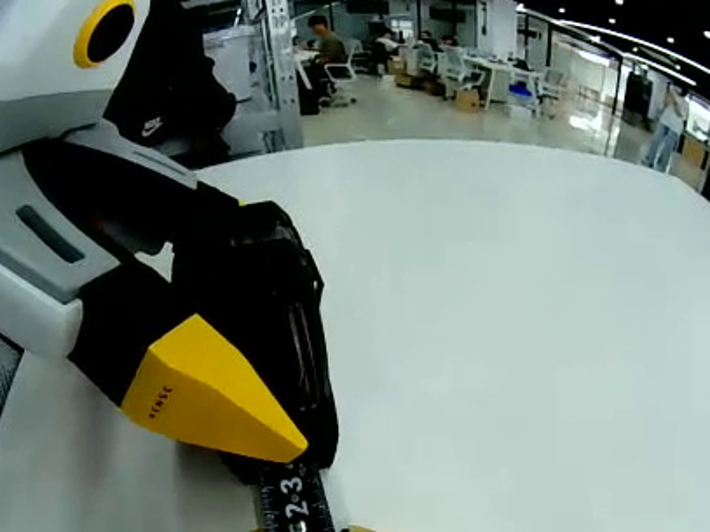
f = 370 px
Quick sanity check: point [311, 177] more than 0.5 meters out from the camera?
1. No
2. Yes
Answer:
1
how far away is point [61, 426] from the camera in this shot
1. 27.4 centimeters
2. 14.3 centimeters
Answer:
2
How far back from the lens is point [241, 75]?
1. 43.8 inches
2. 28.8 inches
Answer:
1
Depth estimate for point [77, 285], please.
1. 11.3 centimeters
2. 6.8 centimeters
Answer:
2
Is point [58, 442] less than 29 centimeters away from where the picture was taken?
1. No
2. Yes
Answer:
2
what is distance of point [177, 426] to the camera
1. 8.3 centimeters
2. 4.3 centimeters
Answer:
1
